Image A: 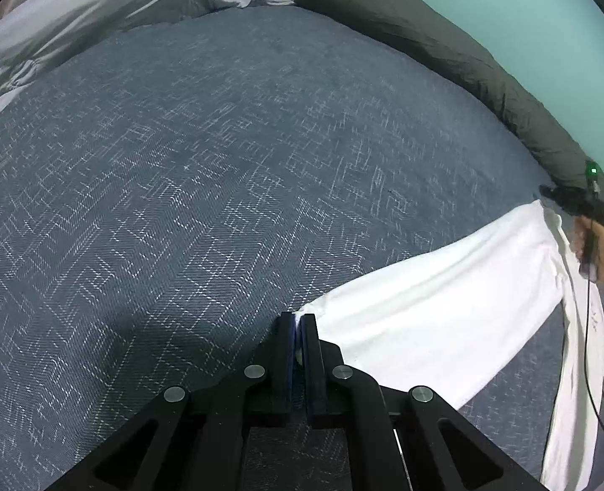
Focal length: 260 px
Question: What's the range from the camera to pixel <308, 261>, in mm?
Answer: 132

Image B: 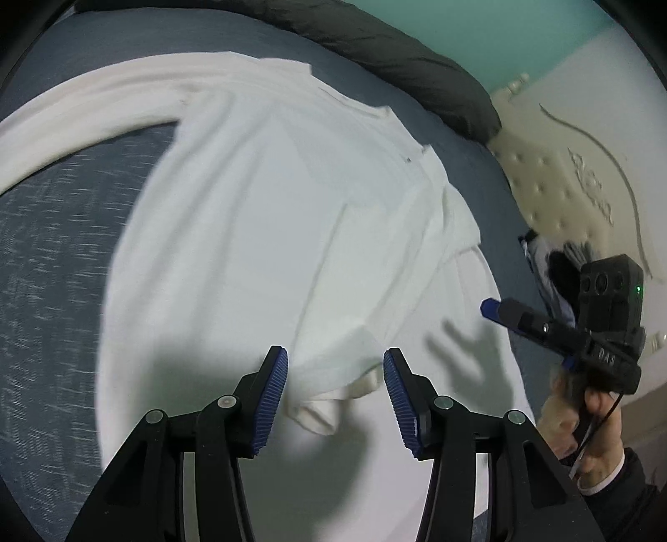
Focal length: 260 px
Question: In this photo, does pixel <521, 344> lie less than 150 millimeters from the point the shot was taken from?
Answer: no

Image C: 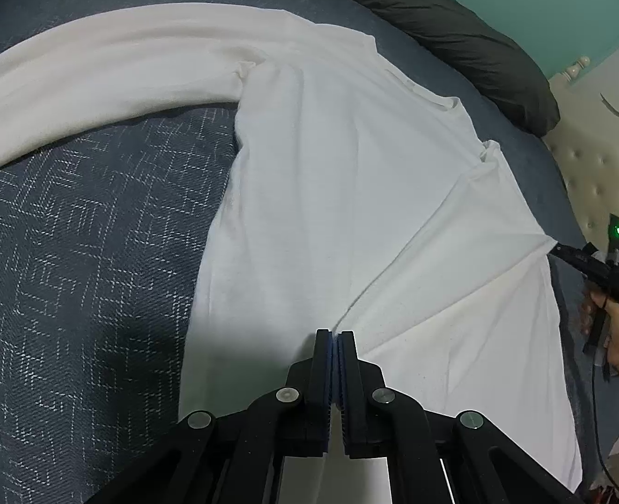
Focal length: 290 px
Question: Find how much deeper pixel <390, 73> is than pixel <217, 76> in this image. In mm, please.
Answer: 154

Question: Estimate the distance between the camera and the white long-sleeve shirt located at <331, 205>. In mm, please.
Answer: 158

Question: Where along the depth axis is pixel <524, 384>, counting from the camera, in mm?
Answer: 189

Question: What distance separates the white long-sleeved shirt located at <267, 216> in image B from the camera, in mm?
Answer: 167

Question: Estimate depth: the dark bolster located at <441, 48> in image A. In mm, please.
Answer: 417

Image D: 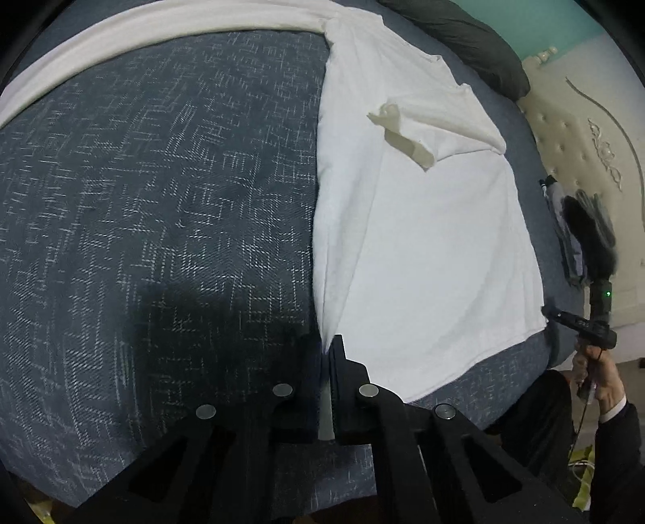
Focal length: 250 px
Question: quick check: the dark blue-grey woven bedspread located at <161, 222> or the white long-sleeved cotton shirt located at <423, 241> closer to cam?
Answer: dark blue-grey woven bedspread

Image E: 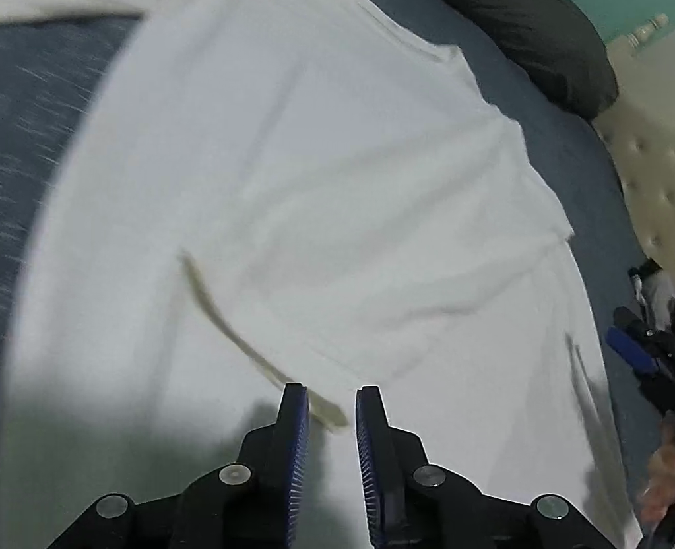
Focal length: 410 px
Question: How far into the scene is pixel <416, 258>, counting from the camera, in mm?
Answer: 219

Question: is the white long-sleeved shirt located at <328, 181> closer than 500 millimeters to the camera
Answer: yes

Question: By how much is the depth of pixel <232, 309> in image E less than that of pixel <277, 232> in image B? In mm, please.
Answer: 25

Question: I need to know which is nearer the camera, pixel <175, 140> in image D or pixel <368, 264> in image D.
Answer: pixel <175, 140> in image D

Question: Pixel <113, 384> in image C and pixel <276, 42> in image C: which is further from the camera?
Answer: pixel <276, 42> in image C

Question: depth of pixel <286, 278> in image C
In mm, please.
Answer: 127

